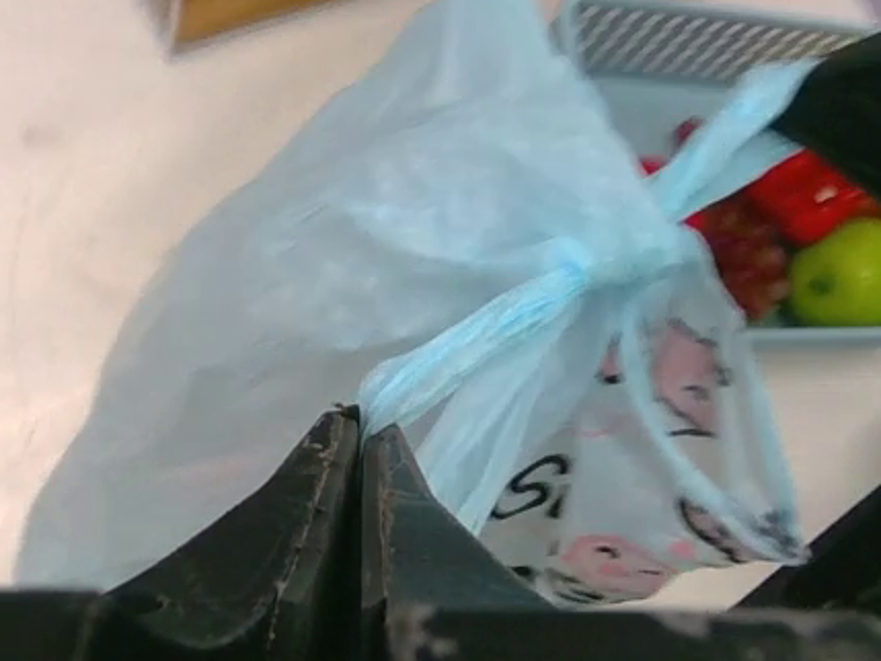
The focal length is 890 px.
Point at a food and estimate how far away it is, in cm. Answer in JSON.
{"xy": [859, 276], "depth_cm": 54.8}
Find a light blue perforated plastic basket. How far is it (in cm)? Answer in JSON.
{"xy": [666, 54], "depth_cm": 58.6}
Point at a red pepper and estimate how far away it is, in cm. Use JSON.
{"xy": [803, 193], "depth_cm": 53.7}
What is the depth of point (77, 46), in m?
0.509
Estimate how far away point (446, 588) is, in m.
0.079
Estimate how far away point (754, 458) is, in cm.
20.7
